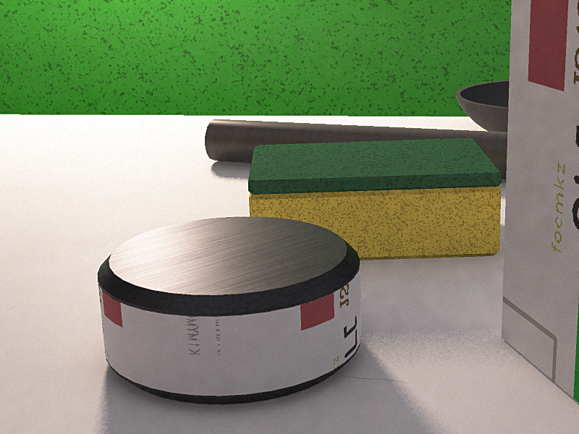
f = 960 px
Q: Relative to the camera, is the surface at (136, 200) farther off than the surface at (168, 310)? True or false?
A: true
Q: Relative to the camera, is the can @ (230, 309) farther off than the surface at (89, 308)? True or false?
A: false
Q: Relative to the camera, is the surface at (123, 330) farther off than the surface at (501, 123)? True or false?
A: false
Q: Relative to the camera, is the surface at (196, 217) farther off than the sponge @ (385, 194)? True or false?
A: true
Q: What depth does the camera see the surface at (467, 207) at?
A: ~39.4 cm
